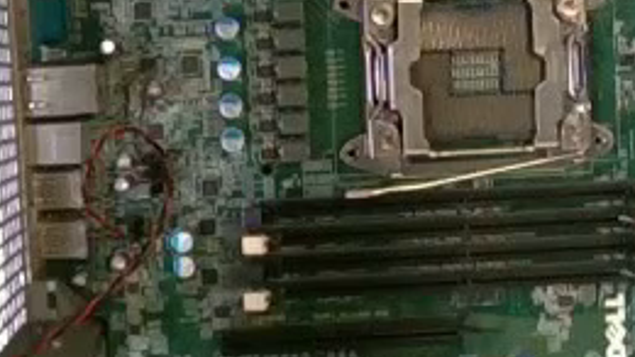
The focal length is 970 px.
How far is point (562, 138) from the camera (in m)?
0.354
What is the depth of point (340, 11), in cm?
35.8
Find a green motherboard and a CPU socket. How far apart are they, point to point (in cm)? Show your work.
Green motherboard: at (223, 45), depth ≈ 35.8 cm
CPU socket: at (477, 52), depth ≈ 35.8 cm
Gap in the image plane ≈ 9.4 cm
Depth gap = 35.8 - 35.8 = 0.0 cm
Straight-line distance = √(gap in the image plane² + depth gap²) = √(9.4² + 0.0²) = 9.4 cm
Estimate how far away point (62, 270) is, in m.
0.355
